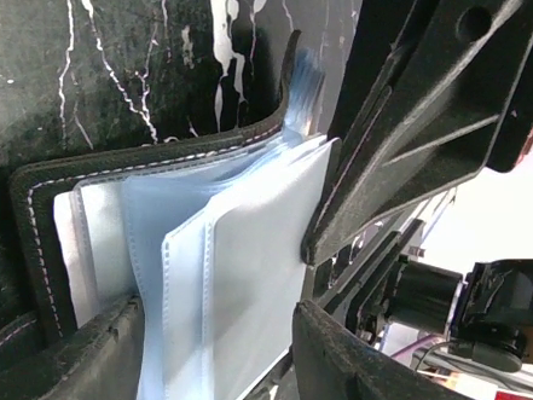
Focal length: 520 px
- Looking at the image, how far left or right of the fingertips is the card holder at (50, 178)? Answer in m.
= 0.038 to the left
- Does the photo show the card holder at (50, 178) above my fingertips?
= yes
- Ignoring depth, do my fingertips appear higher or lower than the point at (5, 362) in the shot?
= higher
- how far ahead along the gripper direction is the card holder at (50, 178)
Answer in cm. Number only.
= 0.7
